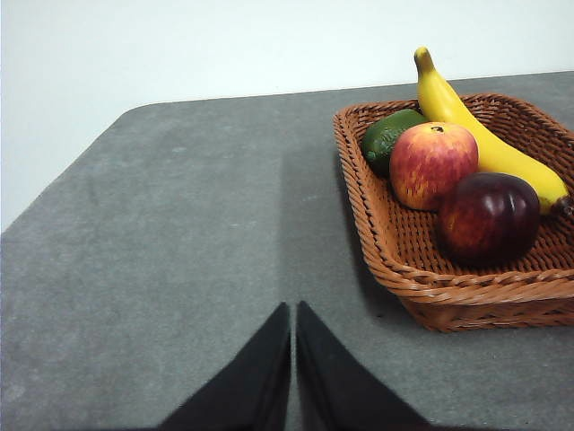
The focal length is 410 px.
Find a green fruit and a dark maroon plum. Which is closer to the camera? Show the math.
Green fruit: at (388, 136), depth ≈ 37.8 cm
Dark maroon plum: at (488, 219), depth ≈ 25.6 cm
Depths: 25.6 < 37.8
Closer to the camera: dark maroon plum
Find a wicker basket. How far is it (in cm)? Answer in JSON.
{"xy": [421, 288], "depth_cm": 20.7}
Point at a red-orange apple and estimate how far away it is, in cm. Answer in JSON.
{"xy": [432, 165], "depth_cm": 31.5}
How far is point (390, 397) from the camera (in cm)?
7.5
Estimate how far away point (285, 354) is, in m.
0.10
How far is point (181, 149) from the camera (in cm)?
53.1
